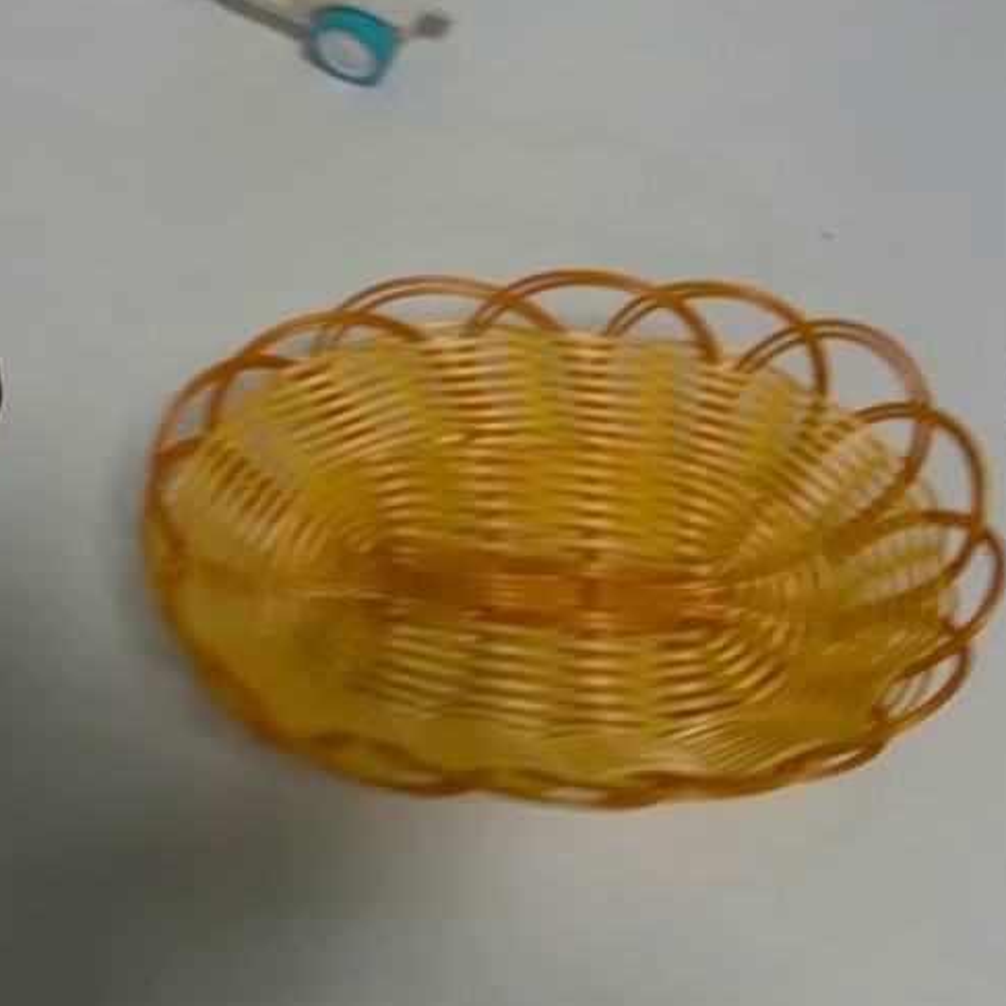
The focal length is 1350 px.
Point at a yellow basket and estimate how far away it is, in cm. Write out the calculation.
Location: (575, 542)
Edge pixels: (142, 504), (1005, 572)
Size in the image = sqrt((1005 - 142)^2 + (572 - 504)^2) = 866 px
Real size ≈ 20.9 cm
Distance from the camera = focal length * real size / size in the image = 1350 * 20.9 / 866 = 32.6 cm
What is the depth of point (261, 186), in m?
0.38
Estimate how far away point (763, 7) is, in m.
0.41
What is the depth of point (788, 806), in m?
0.31
